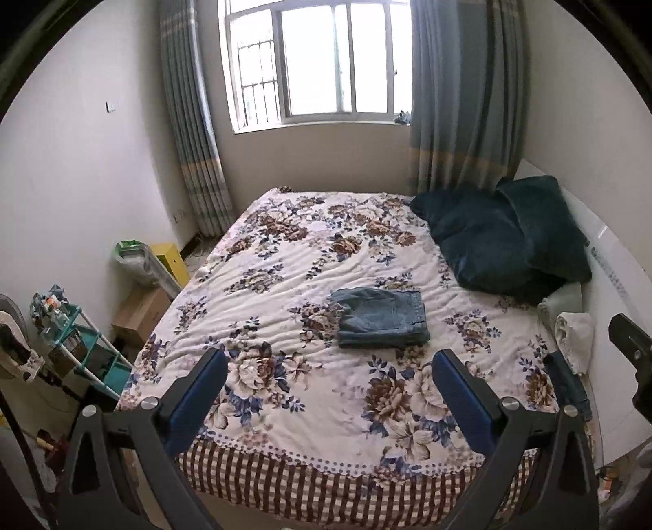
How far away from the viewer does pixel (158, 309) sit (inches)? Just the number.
57.0

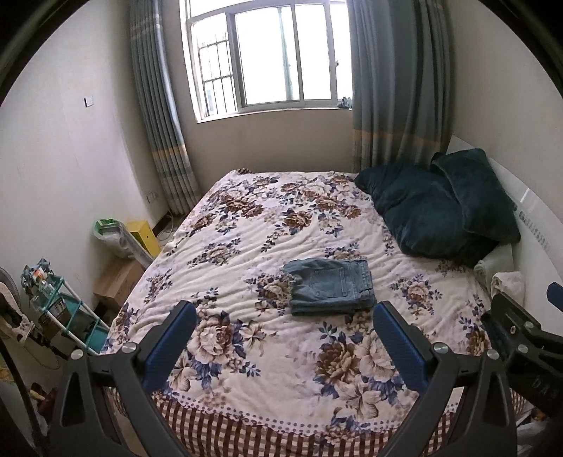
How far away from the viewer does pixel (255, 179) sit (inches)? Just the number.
64.4

